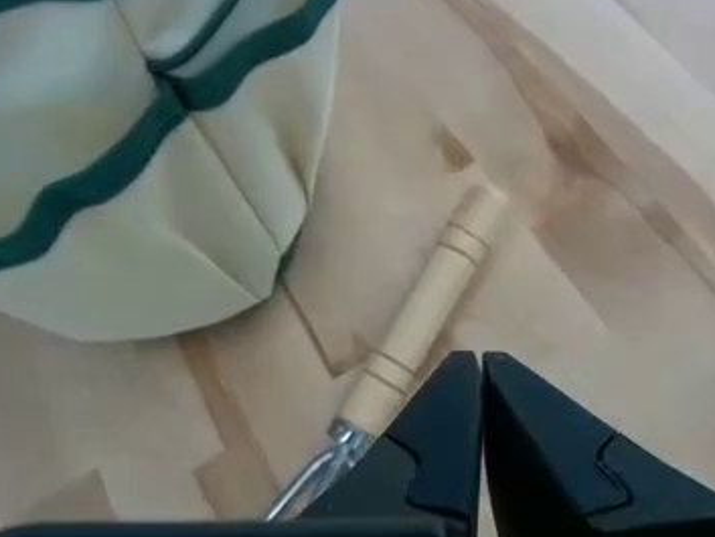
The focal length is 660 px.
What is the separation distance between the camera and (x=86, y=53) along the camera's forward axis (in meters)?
0.15

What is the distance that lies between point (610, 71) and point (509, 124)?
4.6 cm

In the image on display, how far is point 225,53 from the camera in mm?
167

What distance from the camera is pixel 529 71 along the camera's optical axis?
25.9cm

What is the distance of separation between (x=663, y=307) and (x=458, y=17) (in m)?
0.15

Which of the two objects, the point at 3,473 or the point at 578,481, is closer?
the point at 578,481

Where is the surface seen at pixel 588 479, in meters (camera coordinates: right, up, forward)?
(0.023, -0.021, 0.064)

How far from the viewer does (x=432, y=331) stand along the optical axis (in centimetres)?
21.7

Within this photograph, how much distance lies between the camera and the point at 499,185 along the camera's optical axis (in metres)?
0.24

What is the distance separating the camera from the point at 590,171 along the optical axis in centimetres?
23.7

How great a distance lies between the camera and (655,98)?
24.1 cm

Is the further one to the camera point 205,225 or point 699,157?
point 699,157

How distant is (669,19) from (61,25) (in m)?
0.22

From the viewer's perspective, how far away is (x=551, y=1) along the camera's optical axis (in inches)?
10.60

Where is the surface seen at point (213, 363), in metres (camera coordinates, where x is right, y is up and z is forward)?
(-0.051, -0.034, 0.245)

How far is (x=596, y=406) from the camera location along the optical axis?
0.21 m

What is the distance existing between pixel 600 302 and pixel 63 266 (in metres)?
0.16

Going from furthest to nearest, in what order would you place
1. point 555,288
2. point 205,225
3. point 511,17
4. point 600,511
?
1. point 511,17
2. point 555,288
3. point 205,225
4. point 600,511

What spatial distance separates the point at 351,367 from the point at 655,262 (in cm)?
11.1

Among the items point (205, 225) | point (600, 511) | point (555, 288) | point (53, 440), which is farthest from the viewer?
point (53, 440)

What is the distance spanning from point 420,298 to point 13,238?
0.384 feet

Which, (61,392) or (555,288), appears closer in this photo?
(555,288)

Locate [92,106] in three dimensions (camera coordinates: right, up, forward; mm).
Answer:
(-59, 36, 155)
